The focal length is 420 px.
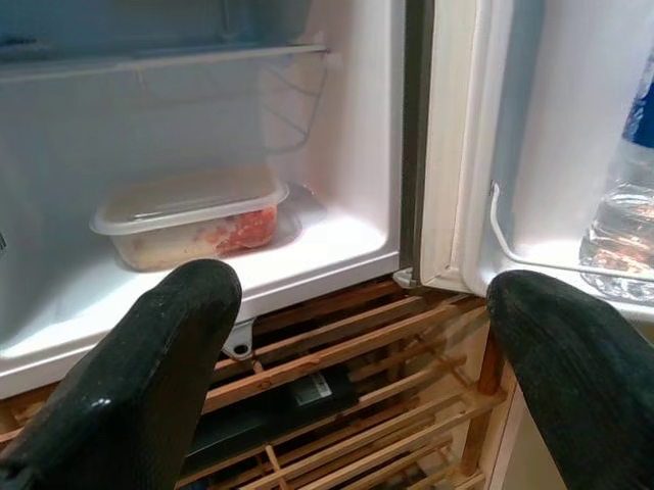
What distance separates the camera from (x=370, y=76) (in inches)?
15.07

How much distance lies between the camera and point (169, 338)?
6.5cm

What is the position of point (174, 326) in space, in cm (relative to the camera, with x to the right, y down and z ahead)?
(-2.6, 1.3, 6.8)

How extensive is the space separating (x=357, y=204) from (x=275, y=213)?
0.315 ft

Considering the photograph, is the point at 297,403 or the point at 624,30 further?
the point at 297,403

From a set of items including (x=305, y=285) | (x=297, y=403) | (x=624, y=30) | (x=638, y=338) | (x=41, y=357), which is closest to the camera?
(x=638, y=338)

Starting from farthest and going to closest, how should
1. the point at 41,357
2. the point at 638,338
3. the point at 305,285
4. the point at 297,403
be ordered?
the point at 297,403 > the point at 305,285 > the point at 41,357 > the point at 638,338

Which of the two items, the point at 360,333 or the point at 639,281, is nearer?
the point at 639,281

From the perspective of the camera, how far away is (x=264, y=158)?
21.68 inches

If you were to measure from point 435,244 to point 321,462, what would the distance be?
0.292 metres

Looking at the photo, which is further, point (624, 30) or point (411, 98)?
point (411, 98)

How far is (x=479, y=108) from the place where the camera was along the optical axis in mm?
266

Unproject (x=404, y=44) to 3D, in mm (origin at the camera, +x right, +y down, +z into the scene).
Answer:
(61, -167, 340)

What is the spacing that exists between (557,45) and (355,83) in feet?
0.617

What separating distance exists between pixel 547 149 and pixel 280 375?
0.909 feet

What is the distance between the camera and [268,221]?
1.420 ft

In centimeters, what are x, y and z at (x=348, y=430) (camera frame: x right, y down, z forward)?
(2.4, 23.9, 53.6)

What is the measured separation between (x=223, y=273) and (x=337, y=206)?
16.65 inches

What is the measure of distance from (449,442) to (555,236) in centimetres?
47.4

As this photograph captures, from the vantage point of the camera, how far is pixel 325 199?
53.6 centimetres

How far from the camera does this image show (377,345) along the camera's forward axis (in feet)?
1.253

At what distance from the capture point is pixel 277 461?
484 mm

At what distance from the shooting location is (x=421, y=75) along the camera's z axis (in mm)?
333
